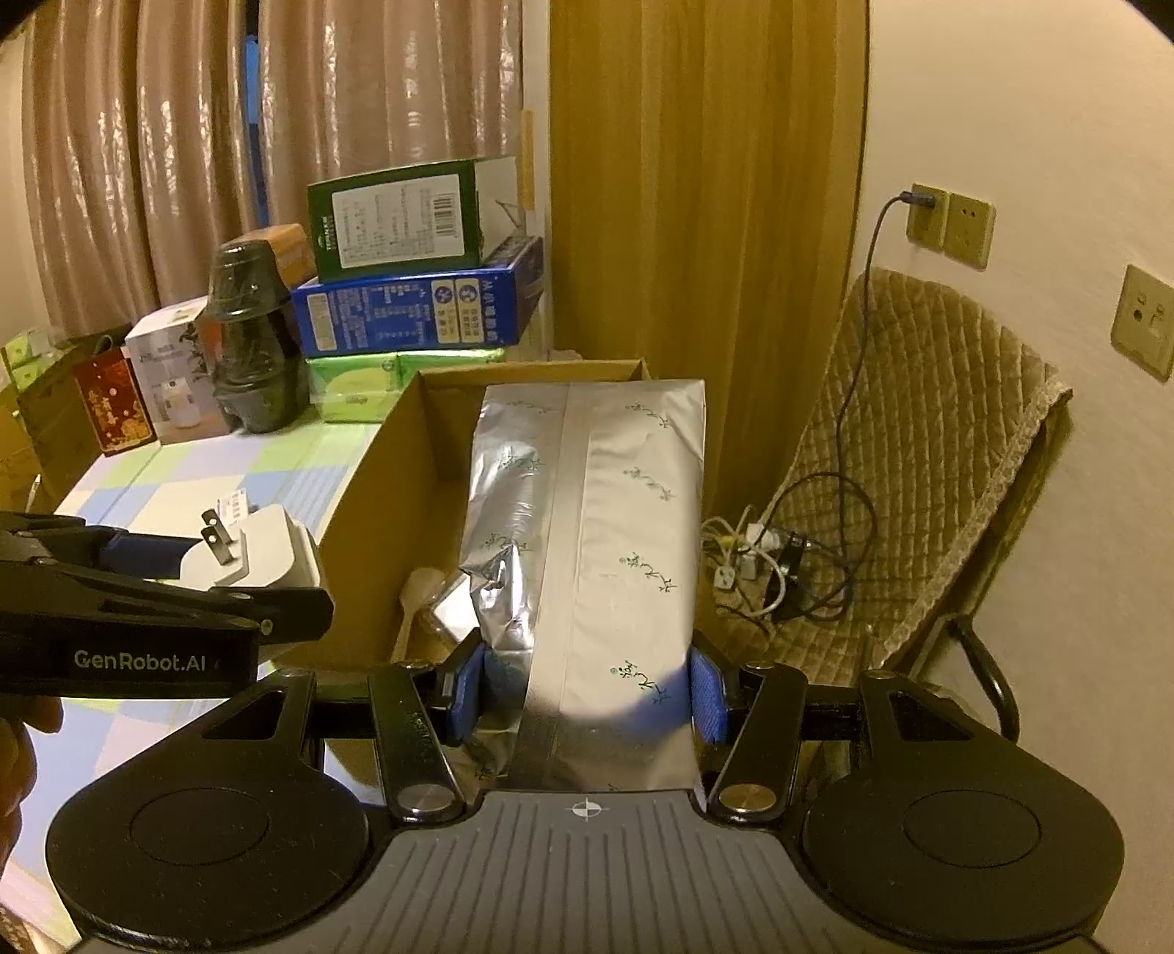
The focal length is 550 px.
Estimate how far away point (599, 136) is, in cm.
62.0
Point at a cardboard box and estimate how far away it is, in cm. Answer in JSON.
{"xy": [483, 306], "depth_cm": 55.2}
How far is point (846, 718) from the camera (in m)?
0.080
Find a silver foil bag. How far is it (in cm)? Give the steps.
Position in the image: (585, 485)
Edges: (471, 582), (694, 586)
Size in pixels = sqrt((694 - 471)**2 + (586 - 582)**2) = 223 px
Physical size ~ 5.3 cm
Distance from the camera = focal length * physical size / size in pixels = 550 * 5.3 / 223 = 13.1 cm
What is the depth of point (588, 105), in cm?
59.2
